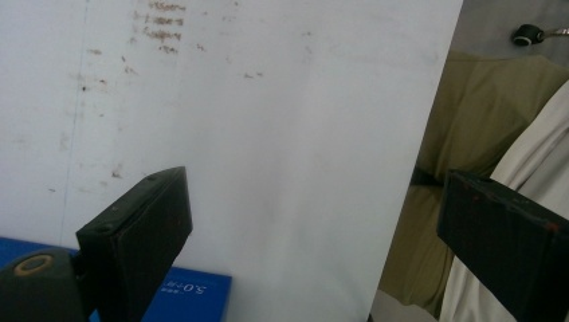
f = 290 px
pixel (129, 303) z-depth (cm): 6.5
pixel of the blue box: (195, 297)
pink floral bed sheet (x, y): Pink floral bed sheet not visible.
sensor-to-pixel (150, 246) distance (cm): 7.4
